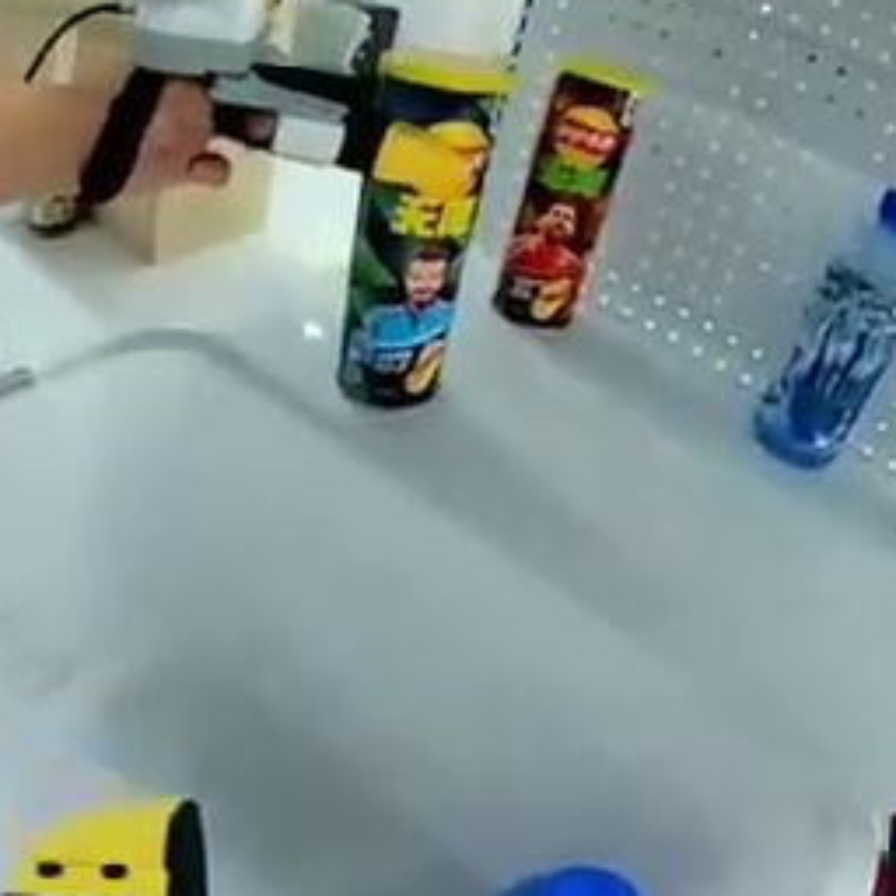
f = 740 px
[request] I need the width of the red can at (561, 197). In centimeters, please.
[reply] About 6.1 cm, judging by the image.
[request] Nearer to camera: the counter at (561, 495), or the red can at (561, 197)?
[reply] The counter is closer.
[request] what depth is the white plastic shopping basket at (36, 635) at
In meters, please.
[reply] About 0.335 m.
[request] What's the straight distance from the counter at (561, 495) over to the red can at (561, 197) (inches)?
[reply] They're about 8.7 in apart.
